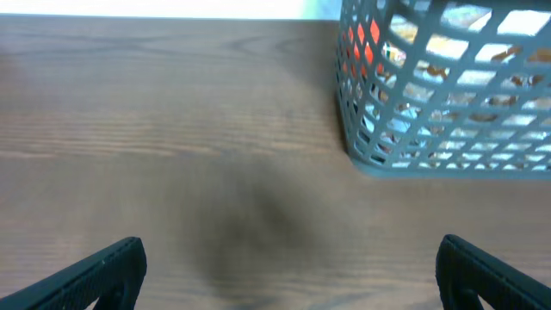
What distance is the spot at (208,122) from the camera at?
41.9cm
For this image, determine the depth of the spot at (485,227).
34.2cm
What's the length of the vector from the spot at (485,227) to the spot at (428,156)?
13.0cm
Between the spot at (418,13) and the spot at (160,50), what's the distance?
46.6cm
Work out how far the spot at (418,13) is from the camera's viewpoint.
18.3cm
